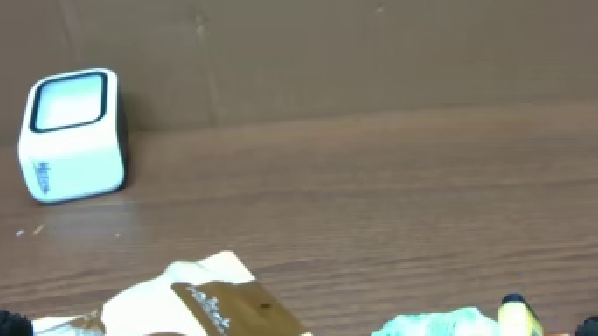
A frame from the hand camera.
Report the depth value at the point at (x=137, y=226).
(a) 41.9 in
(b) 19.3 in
b
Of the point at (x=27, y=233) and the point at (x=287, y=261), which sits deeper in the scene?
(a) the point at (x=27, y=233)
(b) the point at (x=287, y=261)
a
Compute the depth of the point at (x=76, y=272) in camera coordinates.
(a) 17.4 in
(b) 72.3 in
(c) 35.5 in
a
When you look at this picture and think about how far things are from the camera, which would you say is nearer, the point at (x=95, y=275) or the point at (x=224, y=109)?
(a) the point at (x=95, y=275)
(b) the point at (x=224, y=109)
a
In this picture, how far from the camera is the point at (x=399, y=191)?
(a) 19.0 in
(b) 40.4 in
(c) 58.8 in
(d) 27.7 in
a
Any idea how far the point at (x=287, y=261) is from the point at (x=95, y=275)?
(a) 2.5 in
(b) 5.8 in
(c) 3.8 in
b
